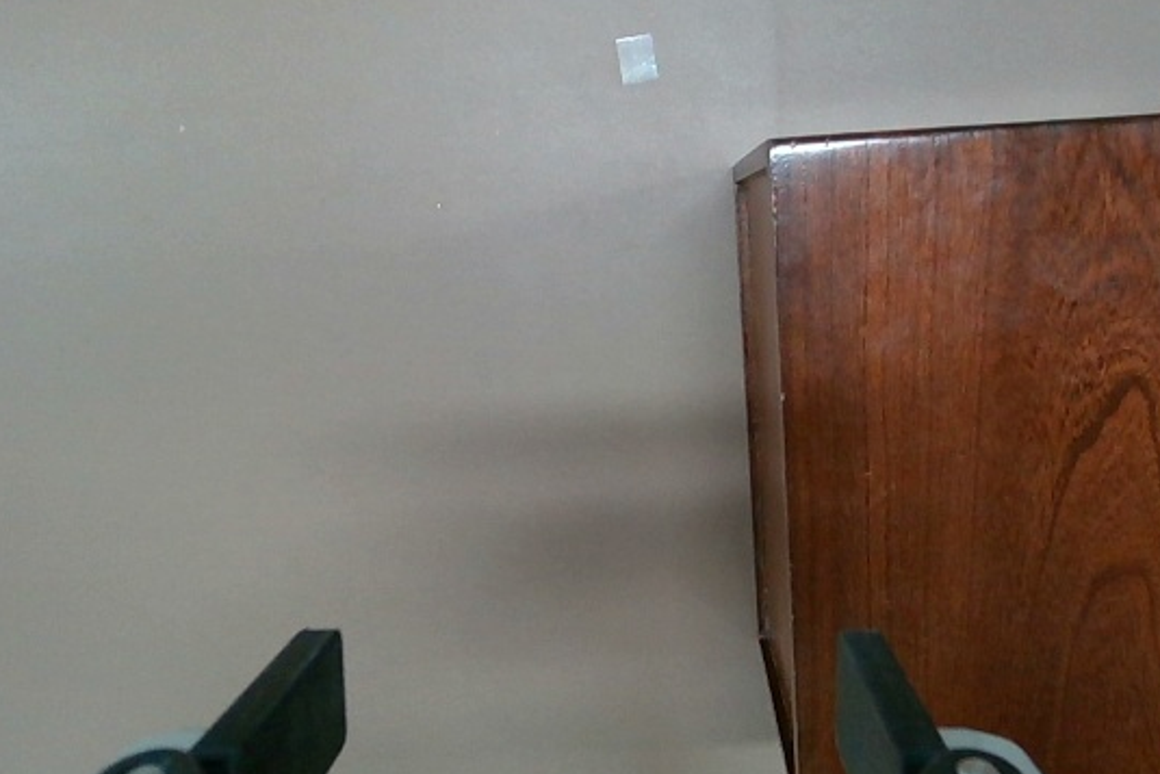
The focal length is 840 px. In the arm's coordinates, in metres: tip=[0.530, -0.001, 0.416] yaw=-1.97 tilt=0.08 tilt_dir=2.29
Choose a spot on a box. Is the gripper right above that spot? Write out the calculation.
Box: pixel (1050, 454)
Where the gripper would land: (650, 326)
Error right in the image ≈ 0.184 m
Error up in the image ≈ -0.029 m
Image right, in the arm's axes = (cos(yaw), sin(yaw)) = (cos(-1.97), sin(-1.97)) = (-0.389, -0.921)
Image up, in the arm's axes = (-sin(yaw), cos(yaw)) = (0.921, -0.389)
Move = error right × image right + error up × image up = 0.184 × (-0.389, -0.921) + (-0.029) × (0.921, -0.389) = (-0.098, -0.158) m
Goal = tip + move = (0.530, -0.001) + (-0.098, -0.158) = (0.432, -0.159) m
Distance to move = √((-0.098)² + (-0.158)²) = 0.186 m
Lined up (within 0.02 m)? 0.186 ≥ 0.02, so no
